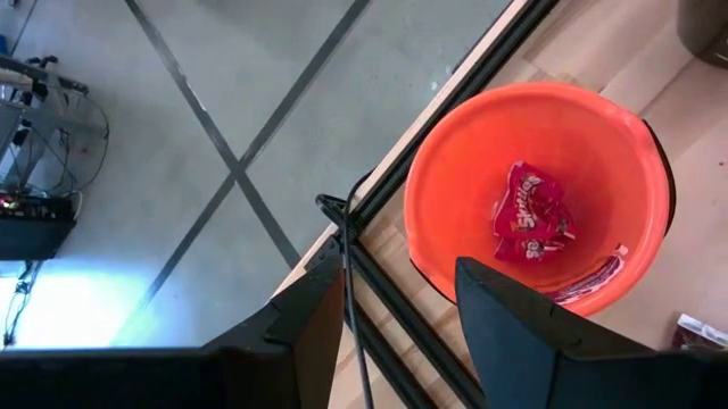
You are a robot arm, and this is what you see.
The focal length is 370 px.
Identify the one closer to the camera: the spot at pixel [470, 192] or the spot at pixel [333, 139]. Between the spot at pixel [470, 192] and the spot at pixel [333, 139], the one more in the foreground is the spot at pixel [470, 192].
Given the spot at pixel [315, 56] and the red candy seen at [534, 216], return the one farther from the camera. In terms of distance to the camera, between the spot at pixel [315, 56] and the red candy seen at [534, 216] the larger belongs to the spot at pixel [315, 56].
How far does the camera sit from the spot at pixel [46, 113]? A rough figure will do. Along the camera's viewing axis, the spot at pixel [46, 113] is 237 cm out.
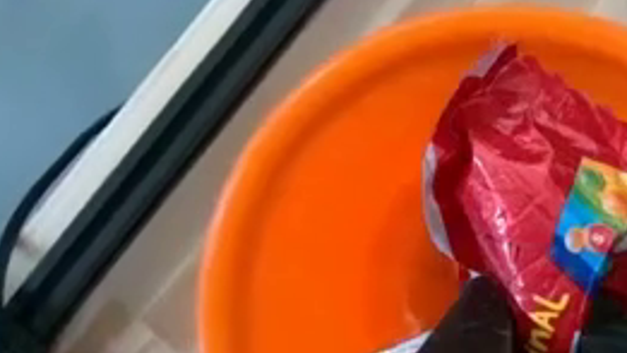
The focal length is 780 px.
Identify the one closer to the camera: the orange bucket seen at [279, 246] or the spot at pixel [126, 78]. Between the orange bucket seen at [279, 246] and the spot at pixel [126, 78], the one more in the foreground is the orange bucket seen at [279, 246].
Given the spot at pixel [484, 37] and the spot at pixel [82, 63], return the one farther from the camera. In terms of distance to the camera, between the spot at pixel [484, 37] and the spot at pixel [82, 63] the larger belongs to the spot at pixel [82, 63].
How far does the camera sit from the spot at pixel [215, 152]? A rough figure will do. Along the camera's viewing axis, the spot at pixel [215, 152] is 36 cm out.
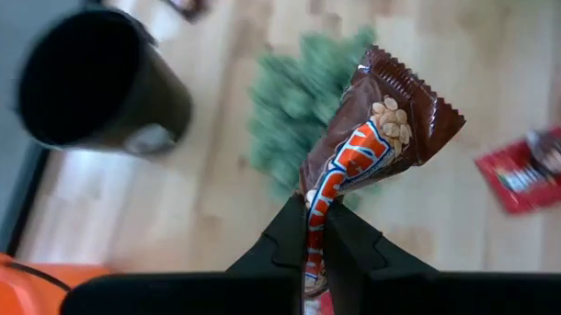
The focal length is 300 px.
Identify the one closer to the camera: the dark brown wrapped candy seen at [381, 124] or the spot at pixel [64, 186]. Between the dark brown wrapped candy seen at [381, 124] and the spot at pixel [64, 186], the one more in the foreground is the dark brown wrapped candy seen at [381, 124].
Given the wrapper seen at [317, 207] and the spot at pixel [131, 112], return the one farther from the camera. In terms of distance to the camera, between the wrapper seen at [317, 207] and the spot at pixel [131, 112] the larger belongs to the spot at pixel [131, 112].
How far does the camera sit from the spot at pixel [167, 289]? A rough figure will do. Along the camera's viewing axis, the spot at pixel [167, 289] is 4 cm out.
